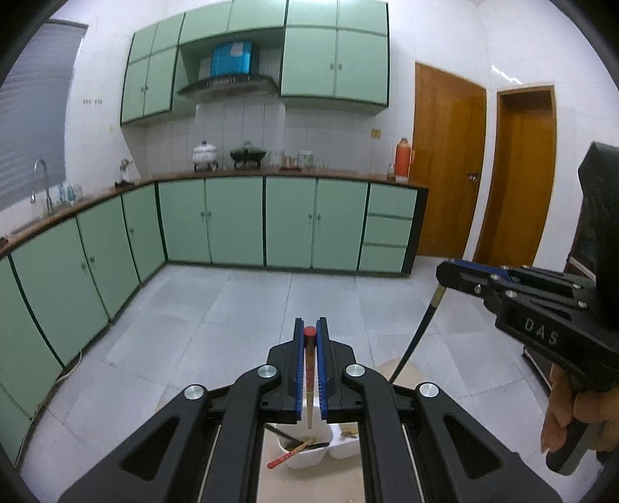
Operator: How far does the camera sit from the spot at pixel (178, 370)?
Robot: 95.7 centimeters.
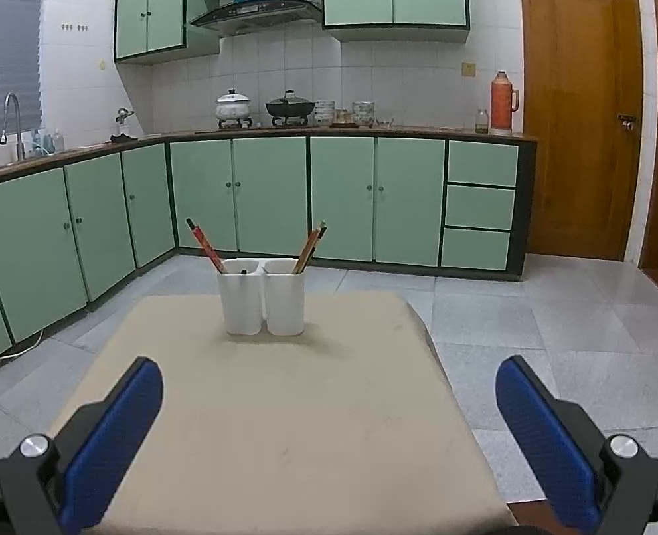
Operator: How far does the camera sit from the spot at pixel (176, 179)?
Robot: 242.3 centimeters.
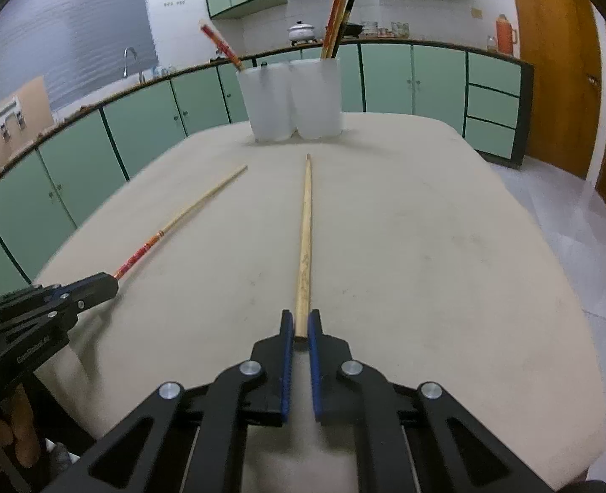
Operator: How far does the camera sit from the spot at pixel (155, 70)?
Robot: 153.7 centimeters.
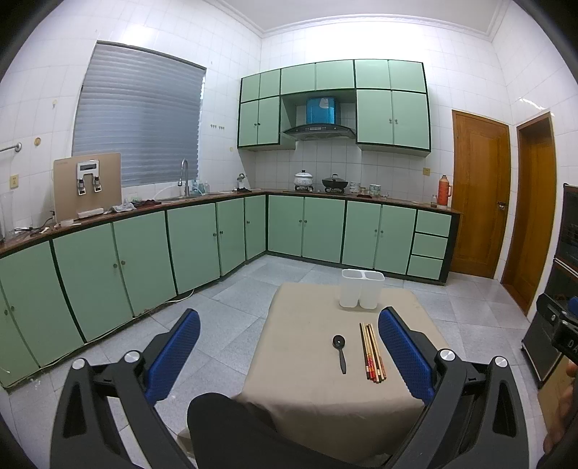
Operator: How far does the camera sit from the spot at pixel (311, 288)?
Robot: 89.3 centimeters.
